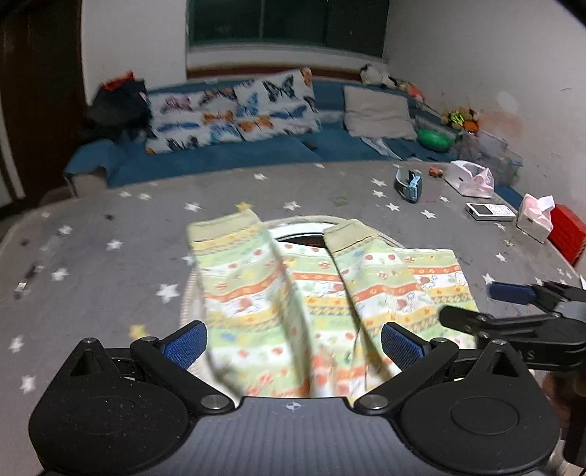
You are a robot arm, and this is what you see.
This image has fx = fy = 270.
<question>grey star-print table visible? Yes or no?</question>
<answer>Yes.</answer>
